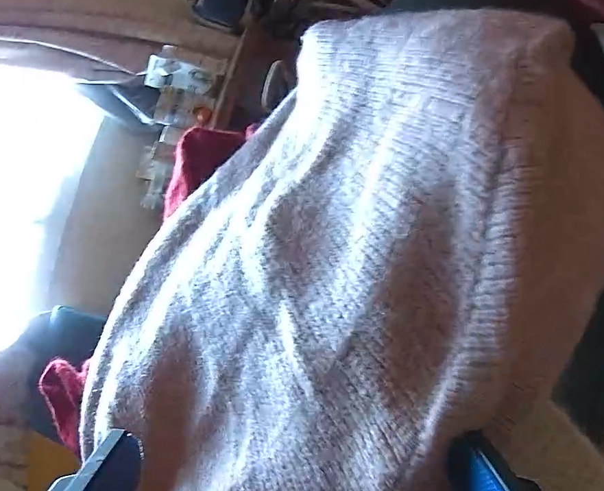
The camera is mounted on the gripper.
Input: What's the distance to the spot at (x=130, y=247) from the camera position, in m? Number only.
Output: 1.258
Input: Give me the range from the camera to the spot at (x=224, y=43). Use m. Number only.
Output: 1.224
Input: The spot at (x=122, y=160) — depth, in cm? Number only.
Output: 129.8
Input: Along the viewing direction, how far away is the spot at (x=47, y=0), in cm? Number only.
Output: 108.5
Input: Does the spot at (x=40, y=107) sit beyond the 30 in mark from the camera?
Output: Yes.
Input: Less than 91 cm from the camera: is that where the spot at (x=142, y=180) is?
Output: No.
